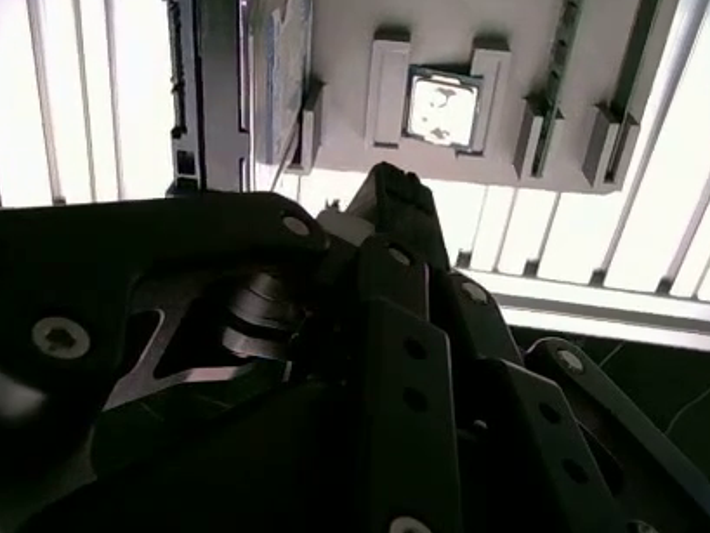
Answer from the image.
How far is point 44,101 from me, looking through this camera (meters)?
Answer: 0.364 m
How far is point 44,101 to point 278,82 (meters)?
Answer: 0.186 m
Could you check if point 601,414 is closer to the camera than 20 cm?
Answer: yes
